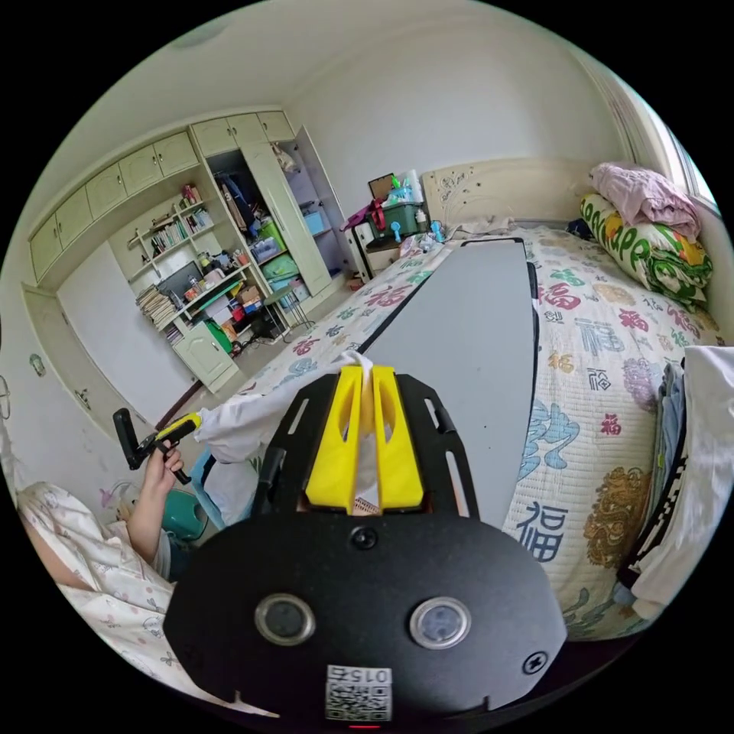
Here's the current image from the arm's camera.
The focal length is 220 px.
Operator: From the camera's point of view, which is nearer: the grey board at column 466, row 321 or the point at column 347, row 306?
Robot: The grey board at column 466, row 321
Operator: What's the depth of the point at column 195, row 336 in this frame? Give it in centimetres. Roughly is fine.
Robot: 272 centimetres
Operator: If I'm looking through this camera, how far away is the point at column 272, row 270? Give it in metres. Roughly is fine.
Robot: 3.48 metres
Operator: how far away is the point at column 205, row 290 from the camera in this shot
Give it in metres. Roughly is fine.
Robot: 2.70 metres
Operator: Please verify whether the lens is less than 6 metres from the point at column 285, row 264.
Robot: Yes
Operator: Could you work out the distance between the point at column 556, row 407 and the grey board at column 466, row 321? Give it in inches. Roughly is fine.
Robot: 22 inches
